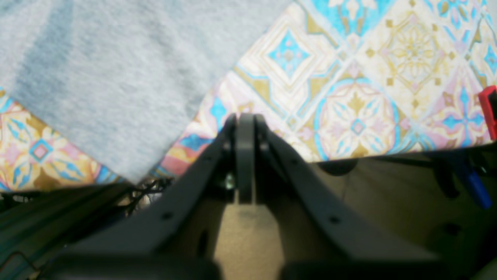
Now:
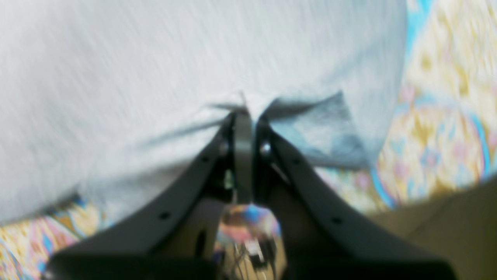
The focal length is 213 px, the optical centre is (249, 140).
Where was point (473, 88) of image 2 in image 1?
[395, 81]
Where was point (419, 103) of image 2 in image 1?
[360, 81]
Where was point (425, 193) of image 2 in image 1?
[349, 154]
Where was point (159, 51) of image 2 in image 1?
out of view
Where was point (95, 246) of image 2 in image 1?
on the gripper
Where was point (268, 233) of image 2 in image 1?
hidden
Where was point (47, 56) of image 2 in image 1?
out of view
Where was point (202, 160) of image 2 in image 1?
on the gripper
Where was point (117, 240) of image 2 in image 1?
on the gripper
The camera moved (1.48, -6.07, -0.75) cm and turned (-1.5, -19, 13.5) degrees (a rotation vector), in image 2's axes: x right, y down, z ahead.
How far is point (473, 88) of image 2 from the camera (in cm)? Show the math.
Match in image 1: (395, 81)
Lens distortion: too large to triangulate
Depth: about 15.4 cm
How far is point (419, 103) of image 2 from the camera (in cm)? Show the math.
Match in image 1: (360, 81)
Lens distortion: small
Without the rotation = (360, 81) rotated by (1.5, 19, -13.5) degrees = (449, 17)
Disparity in y = 17 - 103 = -86 px
Pixels from centre = 17 - 140 = -123 px
Depth = (focal length * move down - pixels from centre * move ahead) / disparity = (213 * (-6.07) - (-123) * (-0.75)) / (-86) = (-1292.91 - 92.25) / (-86) = -1385.16 / (-86) = 16.1 cm
